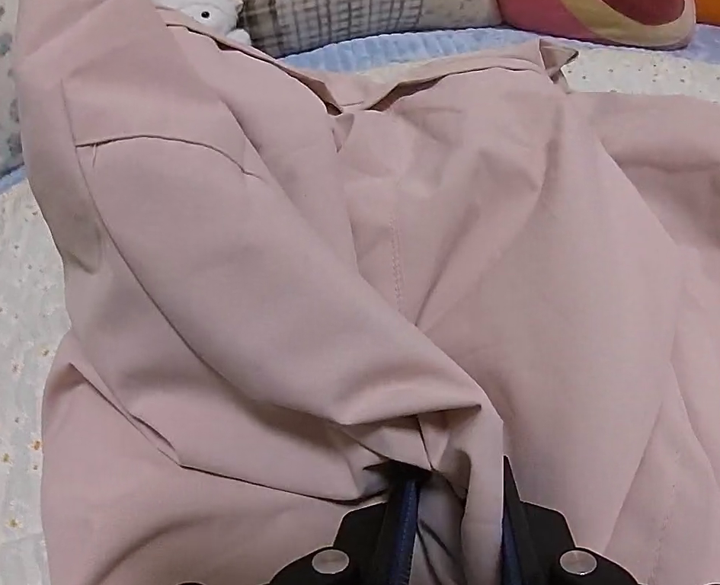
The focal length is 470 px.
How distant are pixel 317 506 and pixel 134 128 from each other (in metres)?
0.109

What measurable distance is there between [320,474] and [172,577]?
0.050 meters

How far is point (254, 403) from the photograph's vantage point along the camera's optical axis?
116 mm

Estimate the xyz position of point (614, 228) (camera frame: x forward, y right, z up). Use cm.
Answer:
(13.3, 8.0, 2.3)

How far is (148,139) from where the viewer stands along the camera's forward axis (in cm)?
10.8

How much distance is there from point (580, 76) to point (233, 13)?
404 mm

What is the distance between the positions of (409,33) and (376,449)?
59.2 cm

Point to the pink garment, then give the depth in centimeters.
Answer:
(596,262), 12.2 centimeters

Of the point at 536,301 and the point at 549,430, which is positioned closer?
the point at 549,430

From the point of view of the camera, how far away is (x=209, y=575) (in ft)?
0.322

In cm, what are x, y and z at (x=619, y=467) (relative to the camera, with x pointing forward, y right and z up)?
(9.2, 6.0, -4.0)

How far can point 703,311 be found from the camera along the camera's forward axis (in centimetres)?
13.8

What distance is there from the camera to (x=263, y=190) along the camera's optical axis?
4.63 inches

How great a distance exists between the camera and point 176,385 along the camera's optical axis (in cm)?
11.9

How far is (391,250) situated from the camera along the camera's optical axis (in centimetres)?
14.5

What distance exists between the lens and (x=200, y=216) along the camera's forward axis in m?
0.108
